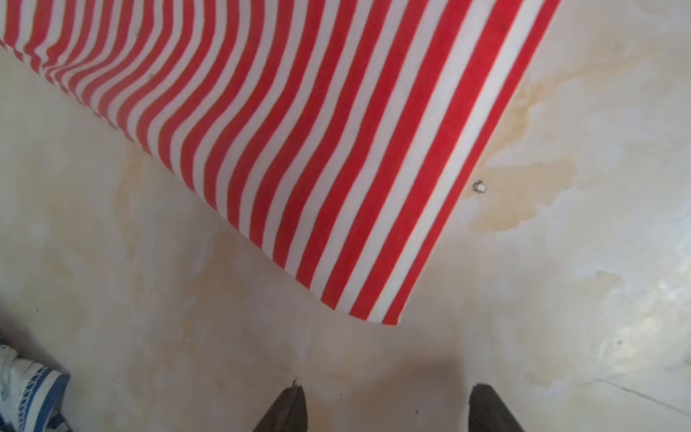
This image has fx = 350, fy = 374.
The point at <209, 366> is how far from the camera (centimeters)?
15 centimeters
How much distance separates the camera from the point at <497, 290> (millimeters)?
98 millimeters
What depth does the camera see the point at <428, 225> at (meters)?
0.10 meters
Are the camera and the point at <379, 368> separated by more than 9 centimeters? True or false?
True
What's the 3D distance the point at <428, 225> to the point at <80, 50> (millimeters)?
151 millimeters
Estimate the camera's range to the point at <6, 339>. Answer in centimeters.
20 centimeters
